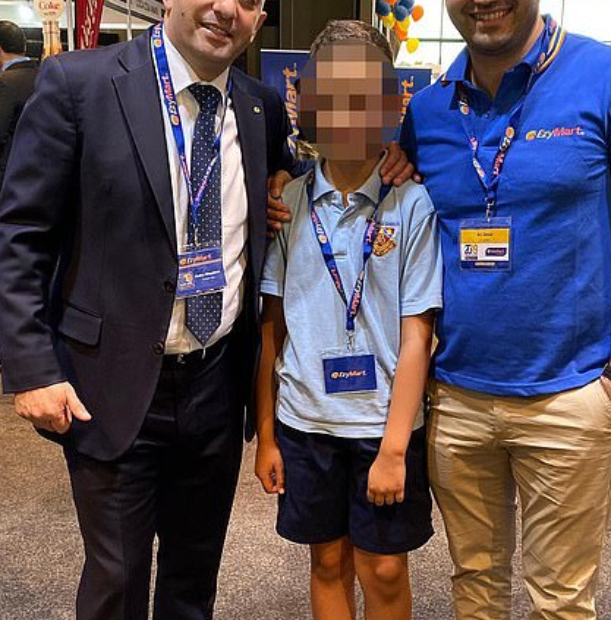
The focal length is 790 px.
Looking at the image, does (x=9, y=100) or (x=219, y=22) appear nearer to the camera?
(x=219, y=22)

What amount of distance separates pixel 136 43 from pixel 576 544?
47.2 inches

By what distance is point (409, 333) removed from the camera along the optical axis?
4.64 feet

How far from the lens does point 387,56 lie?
4.59ft

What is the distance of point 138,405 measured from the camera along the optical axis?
55.7 inches

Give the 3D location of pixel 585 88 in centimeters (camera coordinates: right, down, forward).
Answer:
(46, -36, 128)

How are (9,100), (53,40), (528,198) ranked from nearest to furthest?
1. (528,198)
2. (9,100)
3. (53,40)

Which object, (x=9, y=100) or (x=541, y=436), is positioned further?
(x=9, y=100)

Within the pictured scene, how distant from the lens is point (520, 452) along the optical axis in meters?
1.43

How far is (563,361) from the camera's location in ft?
4.45

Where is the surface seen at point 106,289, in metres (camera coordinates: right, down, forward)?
(-0.34, -0.04, 1.37)

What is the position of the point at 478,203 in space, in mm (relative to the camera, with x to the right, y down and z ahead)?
(300, -185, 1352)

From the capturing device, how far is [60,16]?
5432 millimetres

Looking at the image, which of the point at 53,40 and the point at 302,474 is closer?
the point at 302,474

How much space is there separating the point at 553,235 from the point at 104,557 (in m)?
1.00

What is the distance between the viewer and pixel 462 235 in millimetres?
1374

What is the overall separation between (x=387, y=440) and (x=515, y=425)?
23 cm

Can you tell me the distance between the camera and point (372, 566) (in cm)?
154

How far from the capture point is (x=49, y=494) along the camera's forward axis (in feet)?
9.68

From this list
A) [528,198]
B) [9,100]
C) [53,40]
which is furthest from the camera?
[53,40]

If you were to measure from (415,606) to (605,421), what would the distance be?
1136mm

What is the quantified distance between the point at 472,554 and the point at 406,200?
712 mm

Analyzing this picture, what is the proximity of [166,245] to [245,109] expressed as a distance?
323 mm
